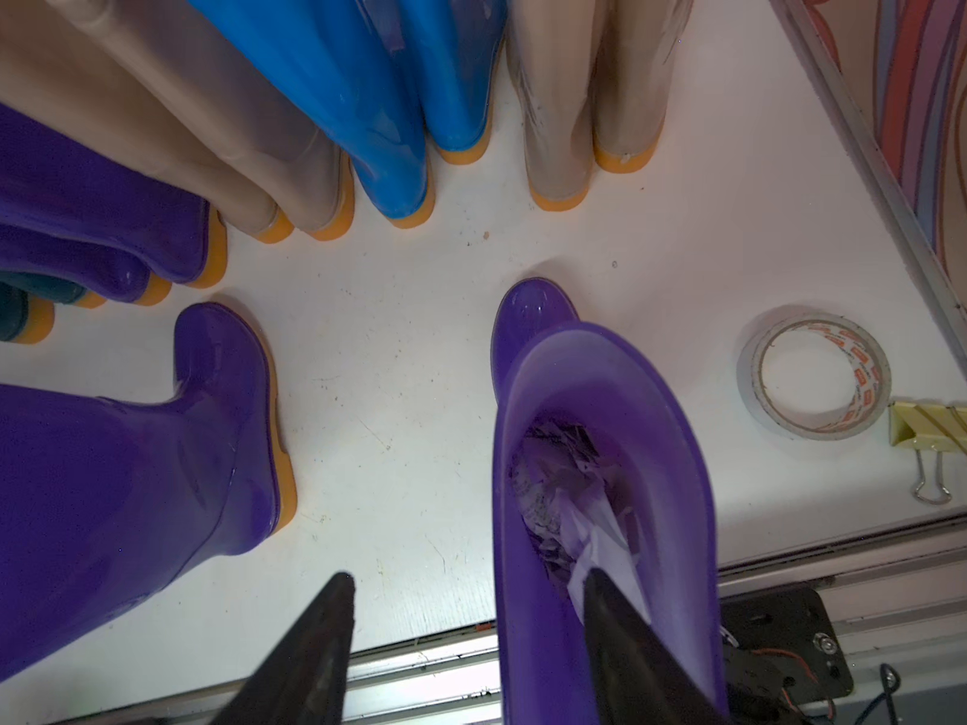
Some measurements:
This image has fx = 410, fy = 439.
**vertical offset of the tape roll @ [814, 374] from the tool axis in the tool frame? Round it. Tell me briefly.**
You'd move 3 inches down.

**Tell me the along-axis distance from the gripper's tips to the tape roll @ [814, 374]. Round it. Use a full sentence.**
Along the gripper's pointing direction, the tape roll @ [814, 374] lies ahead of the fingertips by 9 inches.

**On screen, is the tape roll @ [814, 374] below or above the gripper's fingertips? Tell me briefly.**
In the picture, the tape roll @ [814, 374] is above the gripper's fingertips.

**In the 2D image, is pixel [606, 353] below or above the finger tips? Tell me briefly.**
Pixel [606, 353] appears above the finger tips in the 2D image.

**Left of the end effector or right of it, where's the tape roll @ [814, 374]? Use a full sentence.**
To reach the tape roll @ [814, 374], the hand has to go right.

